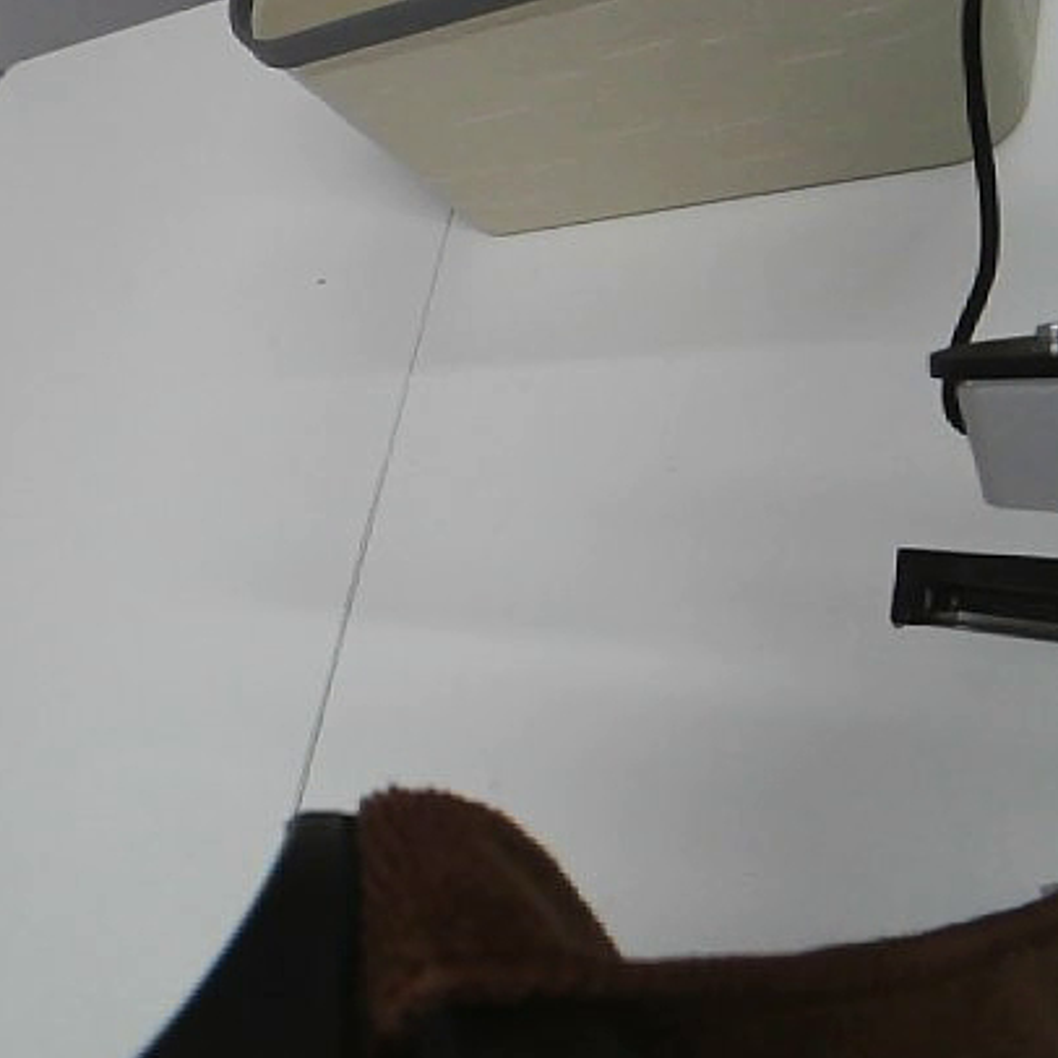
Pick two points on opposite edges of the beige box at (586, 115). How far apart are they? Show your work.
Real size ≈ 29.7 cm
Edges: (342, 115), (965, 115)
Apparent size = 965 - 342 = 623 px
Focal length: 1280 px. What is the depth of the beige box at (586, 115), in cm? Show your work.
Depth = focal length * real size / apparent size = 1280 * 29.7 / 623 = 61.0 cm
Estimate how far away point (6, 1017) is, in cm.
82.1
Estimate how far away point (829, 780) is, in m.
0.566
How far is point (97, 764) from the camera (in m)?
0.845
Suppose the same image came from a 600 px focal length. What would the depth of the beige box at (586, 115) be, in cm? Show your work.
Depth = focal length * real size / apparent size = 600 * 29.7 / 623 = 28.6 cm
